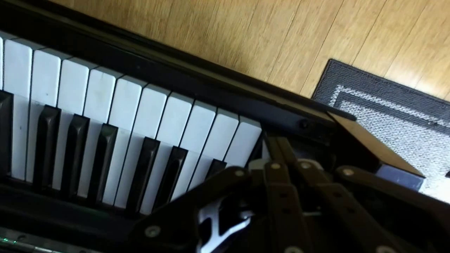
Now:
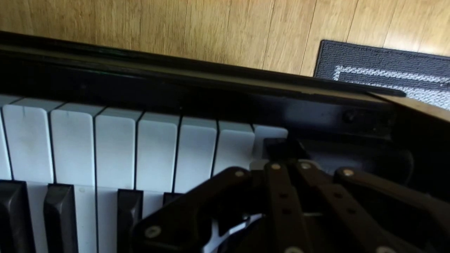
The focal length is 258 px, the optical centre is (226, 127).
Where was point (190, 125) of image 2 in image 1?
[199, 106]
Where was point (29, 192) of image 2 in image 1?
[90, 125]
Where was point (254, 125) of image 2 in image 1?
[240, 116]
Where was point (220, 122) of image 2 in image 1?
[219, 108]
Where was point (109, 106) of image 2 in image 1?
[151, 83]
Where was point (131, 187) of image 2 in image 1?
[153, 137]
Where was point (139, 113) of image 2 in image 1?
[169, 91]
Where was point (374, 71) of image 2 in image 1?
[371, 97]
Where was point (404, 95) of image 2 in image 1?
[355, 119]
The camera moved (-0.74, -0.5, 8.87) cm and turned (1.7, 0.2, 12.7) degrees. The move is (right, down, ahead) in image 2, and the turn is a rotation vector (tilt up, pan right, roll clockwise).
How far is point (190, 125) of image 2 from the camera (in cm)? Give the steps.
In image 1: (199, 106)
Lens distortion: small
Without the rotation = (199, 106) rotated by (-1.7, -0.2, -12.7) degrees = (195, 120)
Parallax in x = 195 − 190 = 5 px, too small to triangulate
Depth by eye ≈ 15.3 cm
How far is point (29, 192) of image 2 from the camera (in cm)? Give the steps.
In image 1: (90, 125)
Lens distortion: small
Without the rotation = (90, 125) rotated by (-1.7, -0.2, -12.7) degrees = (92, 163)
Parallax in x = 92 − 29 = 63 px
Pixels from centre = 92 − 226 = -134 px
Depth = (focal length × move right − pixels from centre × move ahead) ÷ parallax = (258 × (-0.74) − (-134) × 8.87) ÷ 63 = (-190.92 − (-1188.58)) ÷ 63 = 997.66 ÷ 63 = 15.8 cm
